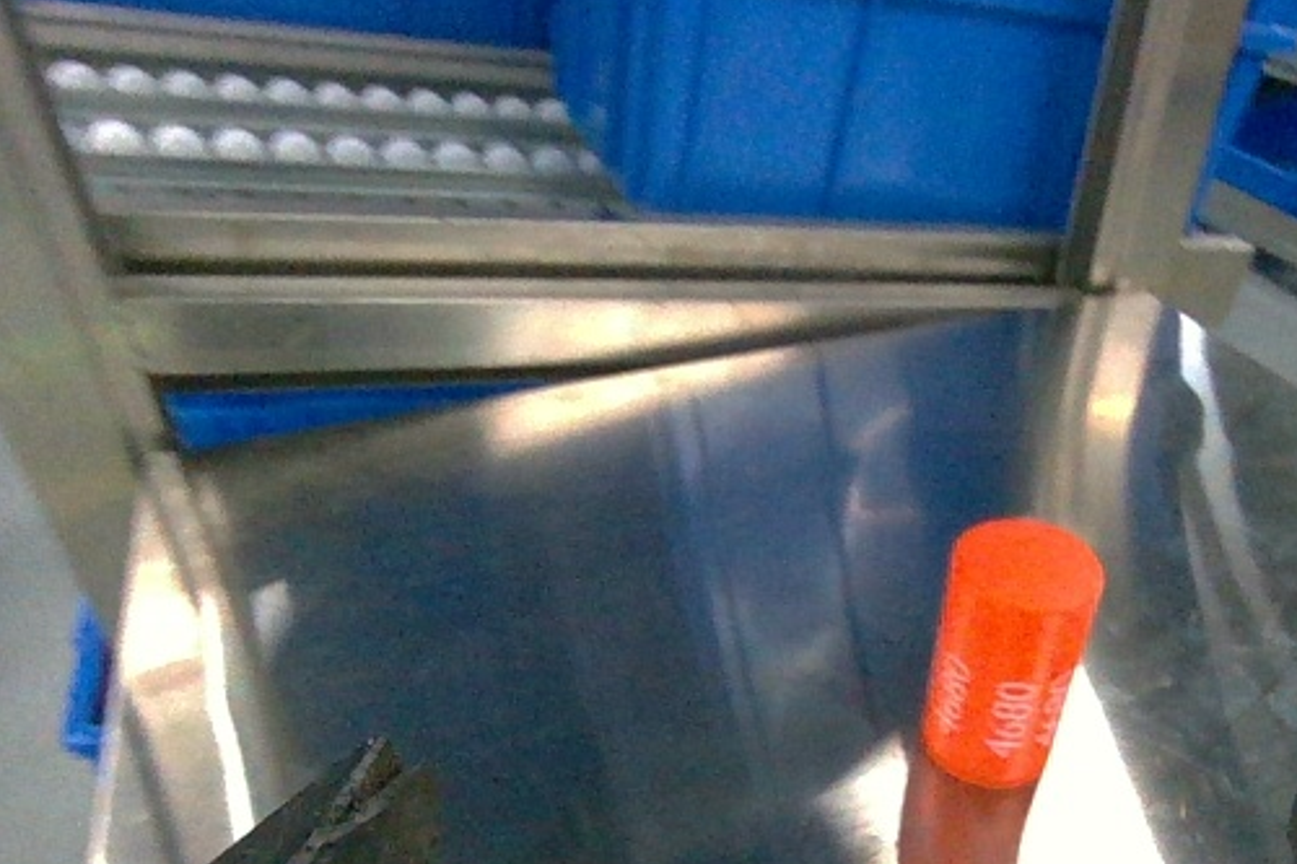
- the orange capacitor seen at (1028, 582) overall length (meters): 0.09
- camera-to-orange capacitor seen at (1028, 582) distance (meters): 0.32
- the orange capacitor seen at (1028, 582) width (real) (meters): 0.04
